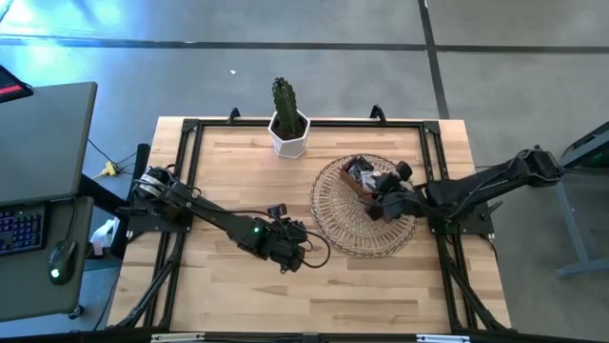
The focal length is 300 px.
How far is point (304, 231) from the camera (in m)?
0.79
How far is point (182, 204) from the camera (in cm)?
64.0
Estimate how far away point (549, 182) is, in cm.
70.2
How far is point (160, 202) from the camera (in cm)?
65.3
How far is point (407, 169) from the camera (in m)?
0.88
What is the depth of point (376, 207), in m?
0.87
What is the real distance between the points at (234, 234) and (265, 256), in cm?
9.2
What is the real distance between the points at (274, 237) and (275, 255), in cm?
4.2
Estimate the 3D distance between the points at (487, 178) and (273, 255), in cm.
54.1
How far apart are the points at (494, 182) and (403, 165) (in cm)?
23.6
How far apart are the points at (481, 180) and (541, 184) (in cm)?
13.2
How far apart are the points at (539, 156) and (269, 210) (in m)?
0.69
